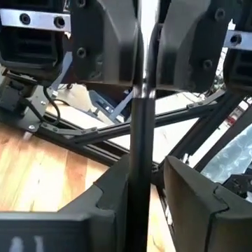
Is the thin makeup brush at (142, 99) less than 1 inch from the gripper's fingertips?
no
